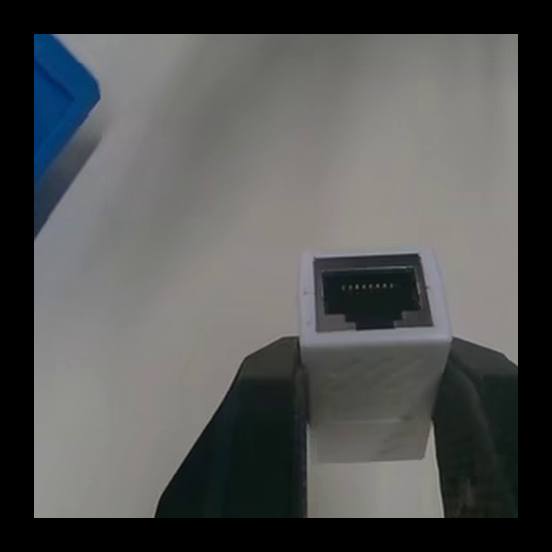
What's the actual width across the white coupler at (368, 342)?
0.020 m.
